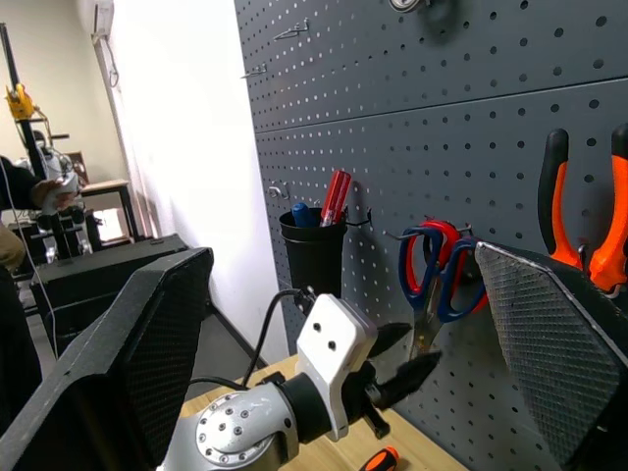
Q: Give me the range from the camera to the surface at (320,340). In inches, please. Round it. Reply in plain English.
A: The surface at (320,340) sits 11 inches from the camera.
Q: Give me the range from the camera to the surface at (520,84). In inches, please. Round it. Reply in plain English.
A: The surface at (520,84) sits 11 inches from the camera.
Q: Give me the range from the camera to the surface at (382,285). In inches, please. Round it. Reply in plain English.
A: The surface at (382,285) sits 20 inches from the camera.
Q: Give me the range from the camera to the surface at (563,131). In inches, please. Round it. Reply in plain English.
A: The surface at (563,131) sits 9 inches from the camera.
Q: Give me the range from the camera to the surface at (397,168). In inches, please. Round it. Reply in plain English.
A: The surface at (397,168) sits 17 inches from the camera.
